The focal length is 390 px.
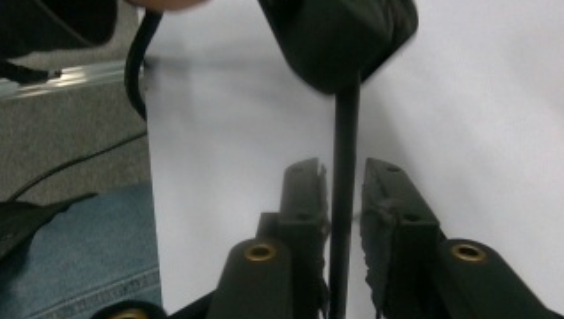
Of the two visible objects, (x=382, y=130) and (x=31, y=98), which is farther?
(x=31, y=98)

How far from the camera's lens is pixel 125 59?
1.20m

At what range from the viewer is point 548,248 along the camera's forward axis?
0.596 ft

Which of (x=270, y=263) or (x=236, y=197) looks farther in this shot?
(x=236, y=197)

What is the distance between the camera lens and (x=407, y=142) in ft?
0.74

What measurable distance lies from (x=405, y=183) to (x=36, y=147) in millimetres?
1148

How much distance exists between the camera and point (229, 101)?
0.26 metres

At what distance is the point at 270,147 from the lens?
23.2 centimetres

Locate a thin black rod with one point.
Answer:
(343, 220)

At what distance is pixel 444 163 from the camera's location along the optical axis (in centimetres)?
21.6

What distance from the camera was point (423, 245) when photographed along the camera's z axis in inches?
2.93

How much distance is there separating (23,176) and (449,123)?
1049 mm

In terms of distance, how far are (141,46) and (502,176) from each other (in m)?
0.24

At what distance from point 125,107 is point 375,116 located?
38.90 inches

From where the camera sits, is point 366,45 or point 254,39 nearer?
point 366,45

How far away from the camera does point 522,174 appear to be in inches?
8.18

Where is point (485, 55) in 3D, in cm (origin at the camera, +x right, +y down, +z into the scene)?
(14.3, -7.3, 26.6)

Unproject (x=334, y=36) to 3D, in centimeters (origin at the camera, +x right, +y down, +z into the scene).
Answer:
(1.1, -2.5, 7.8)
